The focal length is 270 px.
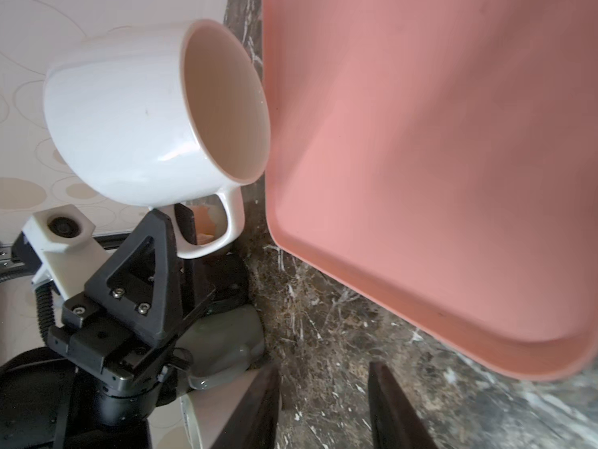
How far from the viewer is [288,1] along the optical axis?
24.4 cm

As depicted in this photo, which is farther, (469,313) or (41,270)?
(41,270)

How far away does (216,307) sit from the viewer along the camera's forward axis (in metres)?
0.374

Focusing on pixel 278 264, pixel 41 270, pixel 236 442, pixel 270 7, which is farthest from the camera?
pixel 278 264

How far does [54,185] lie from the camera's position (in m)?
0.621

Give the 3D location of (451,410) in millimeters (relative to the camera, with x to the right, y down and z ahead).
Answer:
(91, 104, 153)

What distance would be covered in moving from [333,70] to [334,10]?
3.8cm

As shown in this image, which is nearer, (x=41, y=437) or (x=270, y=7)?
(x=41, y=437)

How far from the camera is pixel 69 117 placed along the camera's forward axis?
0.146 metres

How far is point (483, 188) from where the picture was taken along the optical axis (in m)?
0.122

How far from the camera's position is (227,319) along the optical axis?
374 mm

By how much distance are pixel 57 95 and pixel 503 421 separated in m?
0.272

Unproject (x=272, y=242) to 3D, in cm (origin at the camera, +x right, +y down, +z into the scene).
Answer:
(-3.0, 2.1, 33.2)

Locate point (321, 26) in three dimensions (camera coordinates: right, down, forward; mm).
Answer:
(19, -146, 210)

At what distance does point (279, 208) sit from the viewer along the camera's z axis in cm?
29.8

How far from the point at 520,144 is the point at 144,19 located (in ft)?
1.644

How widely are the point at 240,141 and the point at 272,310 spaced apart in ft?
0.719

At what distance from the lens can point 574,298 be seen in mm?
98

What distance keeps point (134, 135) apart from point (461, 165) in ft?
0.544

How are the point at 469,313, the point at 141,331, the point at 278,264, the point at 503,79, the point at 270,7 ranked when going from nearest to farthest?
the point at 503,79
the point at 469,313
the point at 141,331
the point at 270,7
the point at 278,264

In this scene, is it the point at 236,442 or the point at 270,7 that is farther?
the point at 270,7

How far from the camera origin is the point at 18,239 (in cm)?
23.2

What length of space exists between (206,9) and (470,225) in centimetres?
47.3
